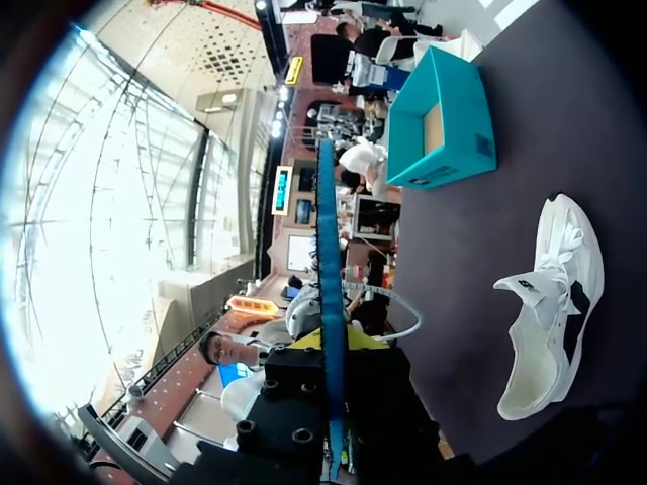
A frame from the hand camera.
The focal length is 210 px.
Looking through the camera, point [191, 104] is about 381 cm away.
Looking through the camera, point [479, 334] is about 35 cm away.
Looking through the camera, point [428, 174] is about 48 cm away.
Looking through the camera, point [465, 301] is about 42 cm away.
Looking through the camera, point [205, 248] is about 516 cm away.
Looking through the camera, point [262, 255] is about 702 cm away.
